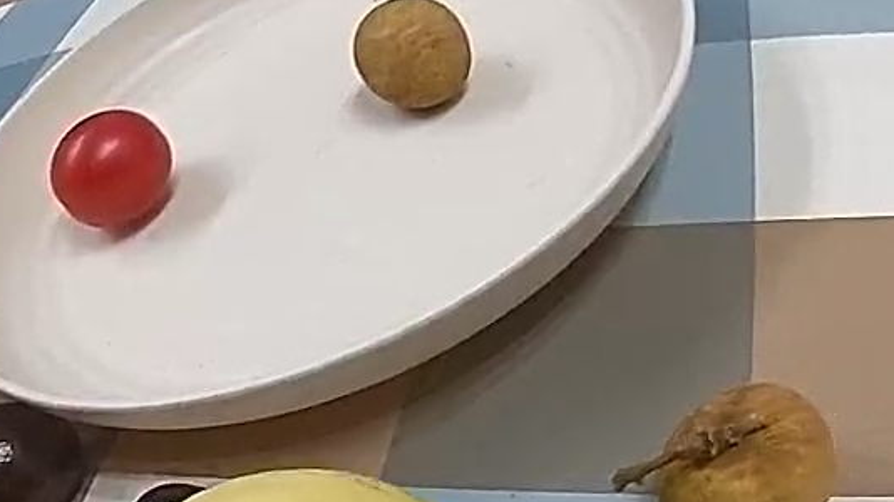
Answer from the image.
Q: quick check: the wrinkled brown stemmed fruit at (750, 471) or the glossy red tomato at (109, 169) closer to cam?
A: the wrinkled brown stemmed fruit
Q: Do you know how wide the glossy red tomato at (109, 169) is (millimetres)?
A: 33 millimetres
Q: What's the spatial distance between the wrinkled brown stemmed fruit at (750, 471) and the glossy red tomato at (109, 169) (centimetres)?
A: 17.6 centimetres
